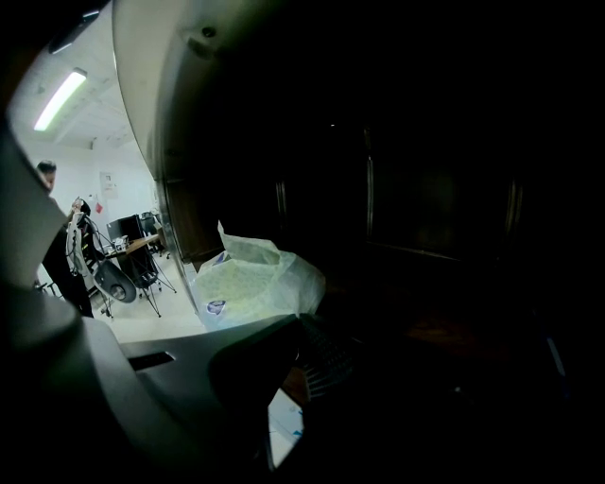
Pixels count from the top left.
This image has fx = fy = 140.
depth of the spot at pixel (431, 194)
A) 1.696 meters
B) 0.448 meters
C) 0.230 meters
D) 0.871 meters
C) 0.230 meters

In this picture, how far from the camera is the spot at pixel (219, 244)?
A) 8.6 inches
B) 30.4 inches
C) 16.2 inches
C) 16.2 inches

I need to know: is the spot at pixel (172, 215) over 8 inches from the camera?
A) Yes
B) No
A) Yes

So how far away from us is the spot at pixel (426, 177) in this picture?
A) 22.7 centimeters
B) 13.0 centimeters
A) 22.7 centimeters

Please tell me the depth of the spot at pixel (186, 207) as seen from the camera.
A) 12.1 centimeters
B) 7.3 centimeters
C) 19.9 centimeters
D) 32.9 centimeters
D) 32.9 centimeters

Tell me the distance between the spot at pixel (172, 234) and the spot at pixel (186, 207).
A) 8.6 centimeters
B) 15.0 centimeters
A) 8.6 centimeters

